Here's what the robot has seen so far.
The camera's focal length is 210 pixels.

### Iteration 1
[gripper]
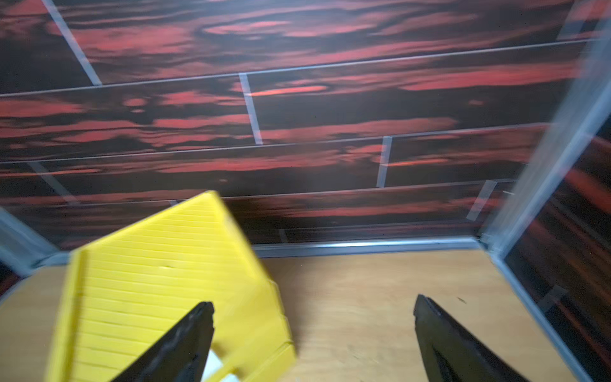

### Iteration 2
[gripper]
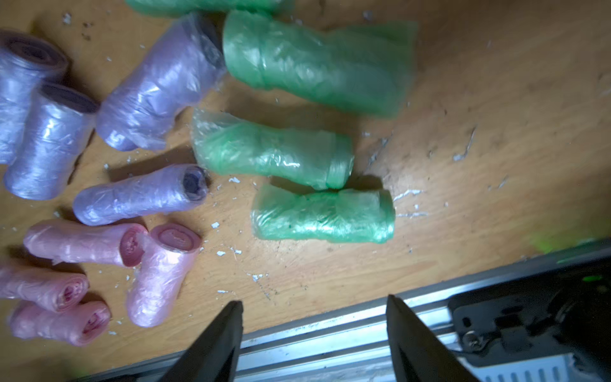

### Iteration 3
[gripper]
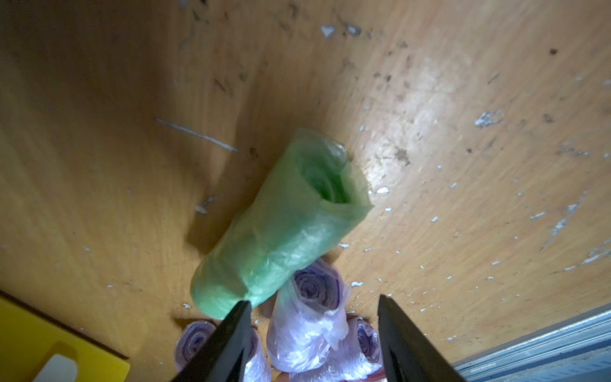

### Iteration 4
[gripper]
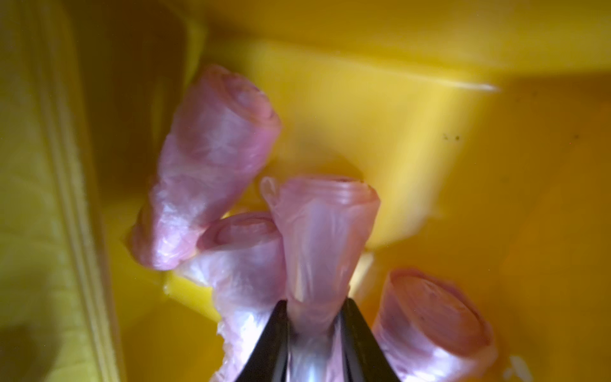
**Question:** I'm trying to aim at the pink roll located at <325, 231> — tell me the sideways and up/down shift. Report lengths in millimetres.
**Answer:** 5 mm right and 43 mm up

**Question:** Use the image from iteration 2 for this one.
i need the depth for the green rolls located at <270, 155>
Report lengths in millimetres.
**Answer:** about 147 mm

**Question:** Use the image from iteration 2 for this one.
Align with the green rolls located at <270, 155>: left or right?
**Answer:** left

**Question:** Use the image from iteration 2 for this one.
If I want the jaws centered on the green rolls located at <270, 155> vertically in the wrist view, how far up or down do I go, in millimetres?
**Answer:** 42 mm up

